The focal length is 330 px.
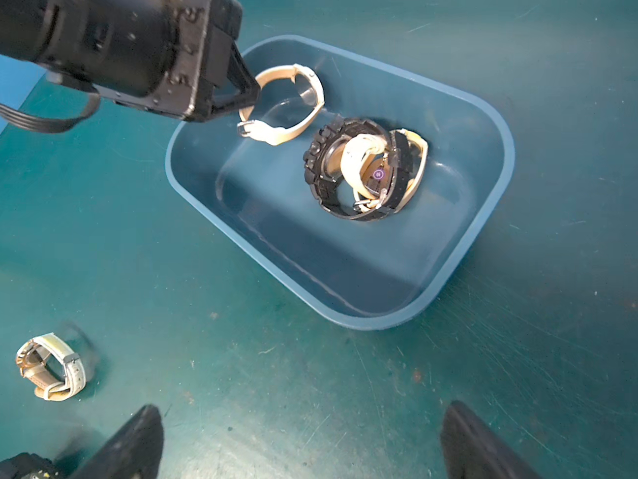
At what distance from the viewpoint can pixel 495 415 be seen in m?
0.215

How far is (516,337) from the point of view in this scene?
22.9cm

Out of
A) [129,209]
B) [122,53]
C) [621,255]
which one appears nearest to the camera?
[122,53]

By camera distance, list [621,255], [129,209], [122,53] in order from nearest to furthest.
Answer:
[122,53] < [621,255] < [129,209]

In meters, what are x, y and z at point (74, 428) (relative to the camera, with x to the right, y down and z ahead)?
(-0.214, 0.153, 0.269)

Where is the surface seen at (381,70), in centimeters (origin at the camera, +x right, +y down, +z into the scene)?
(4.6, -11.9, 25.8)

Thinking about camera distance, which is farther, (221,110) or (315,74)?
(315,74)

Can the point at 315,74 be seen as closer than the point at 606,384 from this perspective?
No

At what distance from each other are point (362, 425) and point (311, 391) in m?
0.041

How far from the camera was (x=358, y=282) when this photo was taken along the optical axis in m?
0.264

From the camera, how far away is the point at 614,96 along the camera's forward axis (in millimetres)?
281

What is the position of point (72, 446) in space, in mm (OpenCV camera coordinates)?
(-212, 165, 263)

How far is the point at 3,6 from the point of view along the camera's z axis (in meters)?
0.110

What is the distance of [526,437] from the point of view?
207 mm

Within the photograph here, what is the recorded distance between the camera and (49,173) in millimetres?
413

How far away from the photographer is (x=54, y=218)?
377mm

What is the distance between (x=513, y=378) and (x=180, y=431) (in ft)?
0.791

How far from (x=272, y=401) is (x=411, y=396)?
9.9 centimetres

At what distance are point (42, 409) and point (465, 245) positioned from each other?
0.377m

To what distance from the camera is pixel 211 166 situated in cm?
31.8

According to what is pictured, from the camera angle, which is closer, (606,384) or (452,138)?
(606,384)

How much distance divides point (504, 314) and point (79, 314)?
0.376 metres

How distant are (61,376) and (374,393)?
0.946ft
